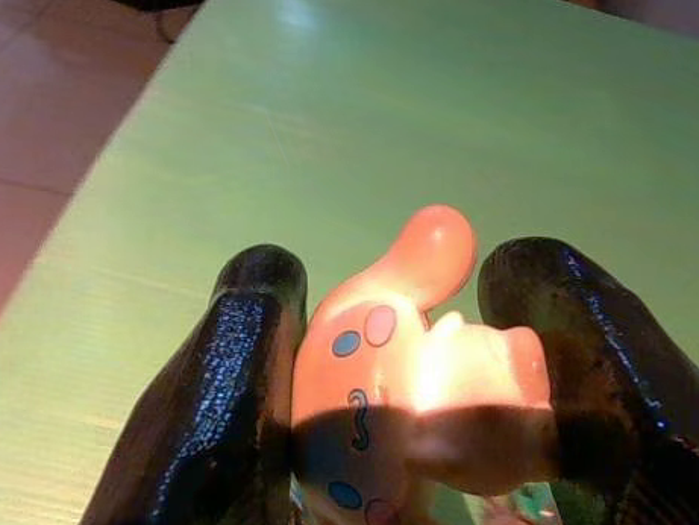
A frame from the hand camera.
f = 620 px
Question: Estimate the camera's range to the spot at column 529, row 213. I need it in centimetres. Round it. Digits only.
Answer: 33

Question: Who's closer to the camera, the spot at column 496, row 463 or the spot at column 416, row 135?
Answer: spot at column 496, row 463

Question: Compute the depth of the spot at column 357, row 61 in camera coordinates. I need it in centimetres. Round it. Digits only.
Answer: 39

